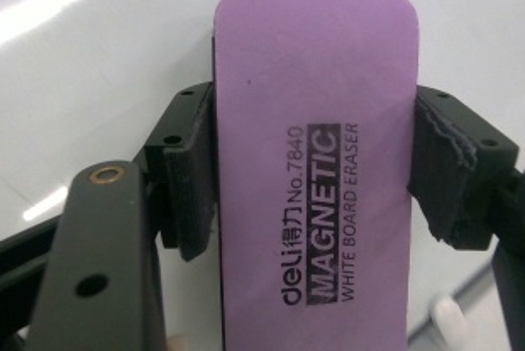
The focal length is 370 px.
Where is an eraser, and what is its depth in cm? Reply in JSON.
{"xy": [315, 51], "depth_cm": 9.7}
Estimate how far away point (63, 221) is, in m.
0.063
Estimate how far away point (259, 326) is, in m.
0.103
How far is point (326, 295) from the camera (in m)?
0.105
